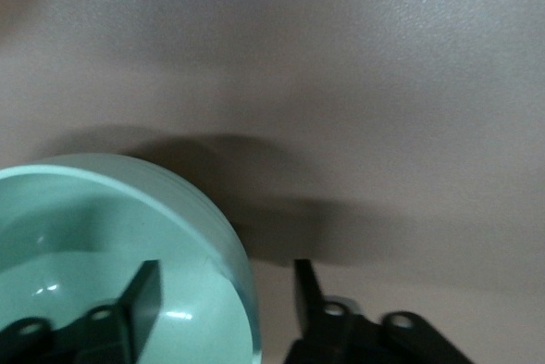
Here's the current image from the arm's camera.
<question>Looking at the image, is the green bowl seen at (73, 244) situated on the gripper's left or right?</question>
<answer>Left</answer>
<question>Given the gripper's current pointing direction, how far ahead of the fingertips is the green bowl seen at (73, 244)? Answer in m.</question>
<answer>0.028 meters</answer>
